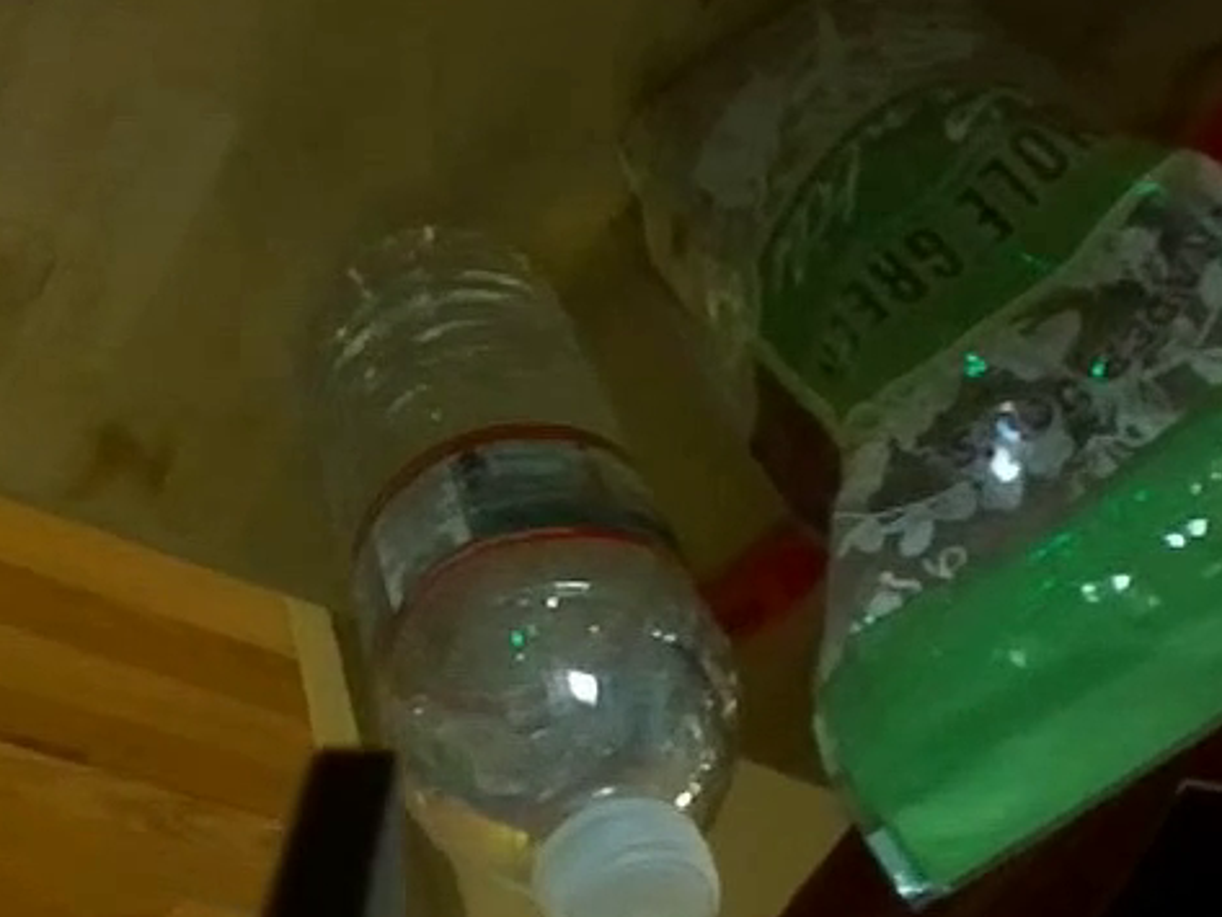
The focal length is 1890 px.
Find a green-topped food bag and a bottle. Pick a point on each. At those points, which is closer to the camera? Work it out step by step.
Green-topped food bag: pixel (1189, 432), depth ≈ 28.5 cm
Bottle: pixel (536, 626), depth ≈ 31.4 cm
Compare the depths: 28.5 < 31.4
Closer: green-topped food bag
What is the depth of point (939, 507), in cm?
30.6
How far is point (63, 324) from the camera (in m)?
0.43
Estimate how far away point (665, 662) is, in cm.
31.5
